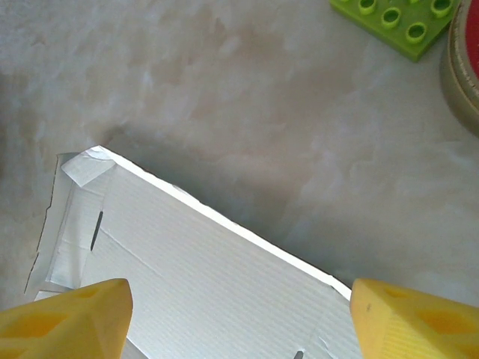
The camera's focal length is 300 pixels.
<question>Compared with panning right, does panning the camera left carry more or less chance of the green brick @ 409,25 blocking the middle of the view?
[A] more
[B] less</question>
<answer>B</answer>
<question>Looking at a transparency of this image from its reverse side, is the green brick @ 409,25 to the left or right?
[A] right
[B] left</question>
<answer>B</answer>
